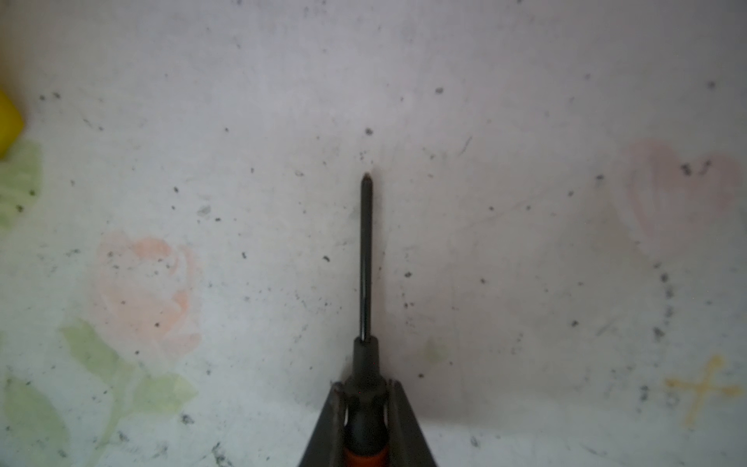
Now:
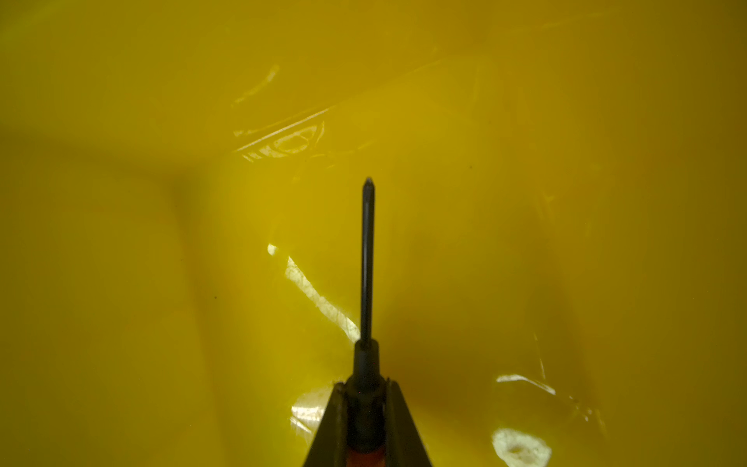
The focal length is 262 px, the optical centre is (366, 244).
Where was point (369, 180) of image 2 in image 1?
moved
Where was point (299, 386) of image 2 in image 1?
out of view
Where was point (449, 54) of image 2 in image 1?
out of view
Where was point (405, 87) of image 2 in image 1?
out of view
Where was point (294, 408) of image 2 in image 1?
out of view
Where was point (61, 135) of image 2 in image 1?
out of view
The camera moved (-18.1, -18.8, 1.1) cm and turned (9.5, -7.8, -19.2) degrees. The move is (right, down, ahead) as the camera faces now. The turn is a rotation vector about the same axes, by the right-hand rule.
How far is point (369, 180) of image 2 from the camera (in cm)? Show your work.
Match in image 1: it moved, so can't triangulate
Depth by eye ≈ 7.8 cm
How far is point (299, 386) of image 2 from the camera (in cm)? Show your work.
Match in image 1: out of view, so can't triangulate
Depth by eye ≈ 12.0 cm
